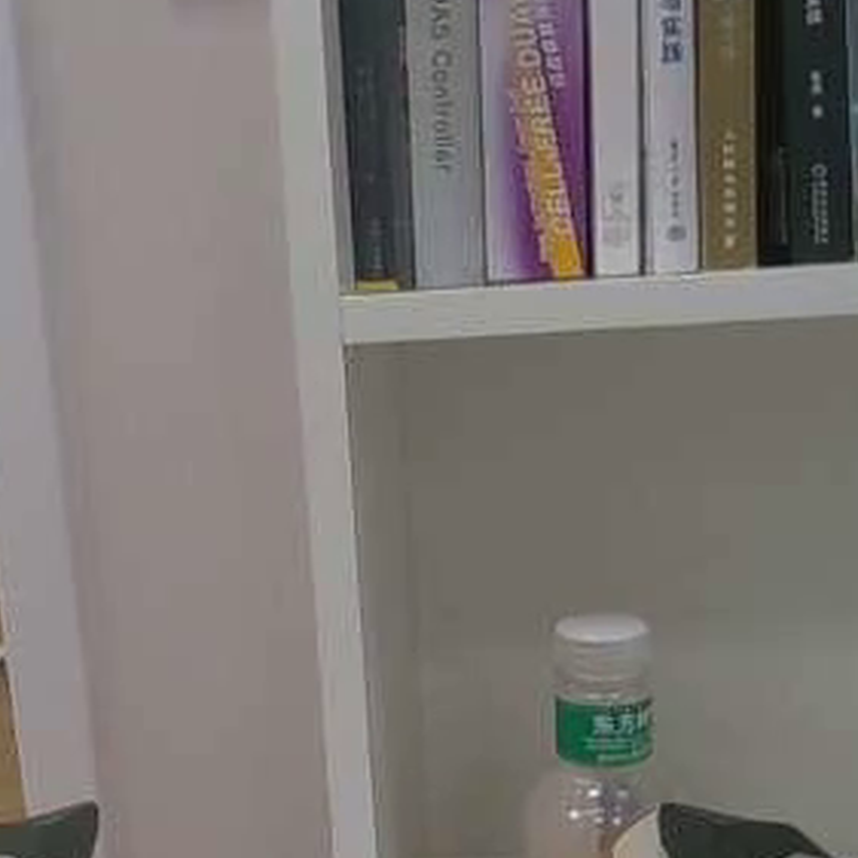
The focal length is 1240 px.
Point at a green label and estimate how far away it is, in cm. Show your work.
Location: (603, 734)
Opposite edges: (557, 732), (651, 732)
Size in pixels = 651 − 557 = 94 px
Actual size ≈ 3.8 cm
Depth = focal length × actual size / size in pixels = 1240 × 3.8 / 94 = 50.1 cm
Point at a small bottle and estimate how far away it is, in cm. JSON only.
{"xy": [596, 795], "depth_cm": 50.9}
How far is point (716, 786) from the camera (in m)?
0.73
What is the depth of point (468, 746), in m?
0.74
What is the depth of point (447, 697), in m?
0.74
